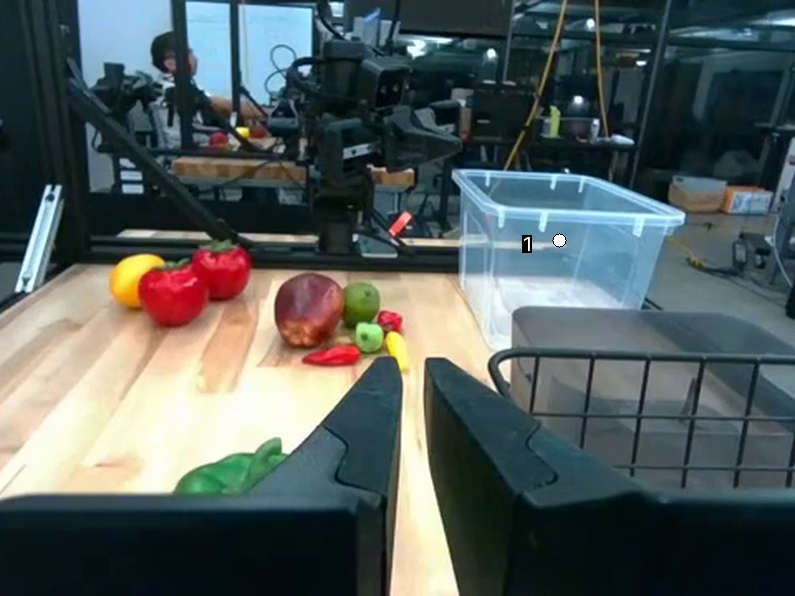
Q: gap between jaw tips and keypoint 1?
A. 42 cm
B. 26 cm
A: A.
